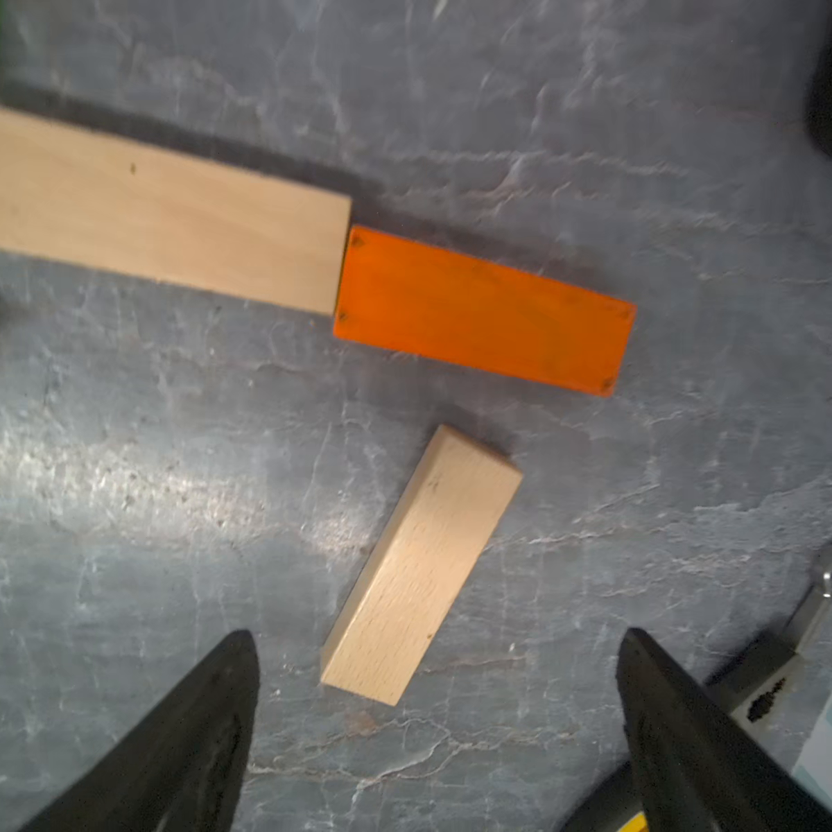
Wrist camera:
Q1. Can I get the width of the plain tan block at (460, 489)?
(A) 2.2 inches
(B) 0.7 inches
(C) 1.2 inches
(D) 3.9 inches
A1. C

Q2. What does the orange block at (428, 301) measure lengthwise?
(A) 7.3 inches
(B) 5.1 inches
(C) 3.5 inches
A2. C

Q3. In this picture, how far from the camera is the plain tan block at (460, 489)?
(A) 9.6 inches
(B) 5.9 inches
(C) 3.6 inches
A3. B

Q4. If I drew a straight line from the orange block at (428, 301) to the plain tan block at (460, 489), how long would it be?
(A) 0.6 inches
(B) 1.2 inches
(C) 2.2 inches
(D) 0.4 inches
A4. C

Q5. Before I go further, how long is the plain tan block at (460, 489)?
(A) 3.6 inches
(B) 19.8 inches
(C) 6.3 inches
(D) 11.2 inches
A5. A

